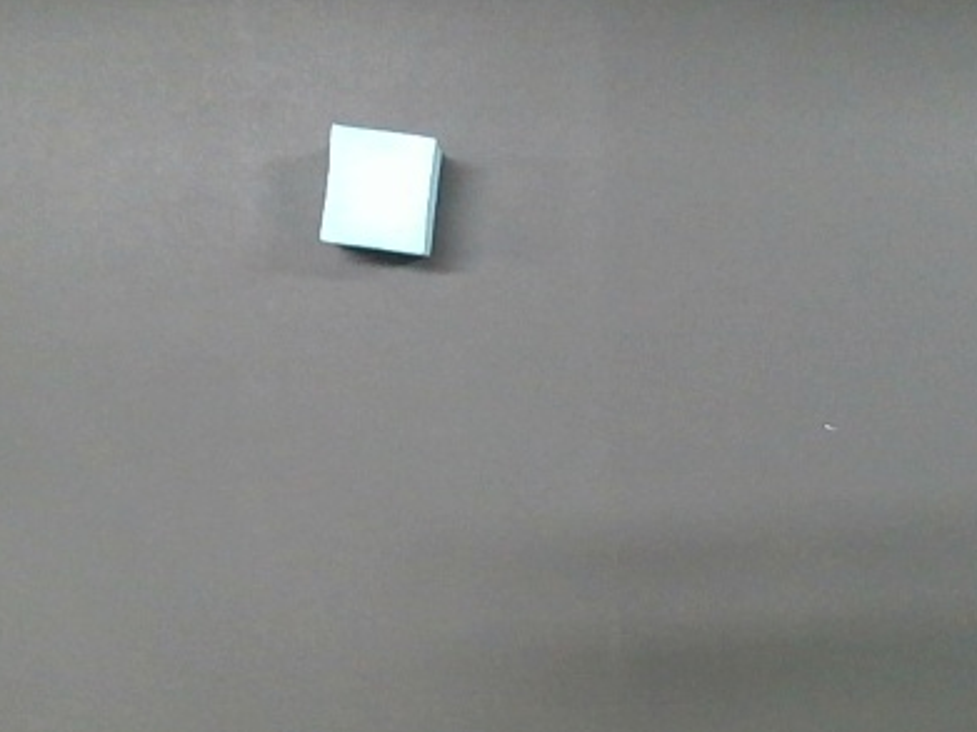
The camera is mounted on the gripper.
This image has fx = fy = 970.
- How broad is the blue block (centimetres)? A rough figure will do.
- 6cm
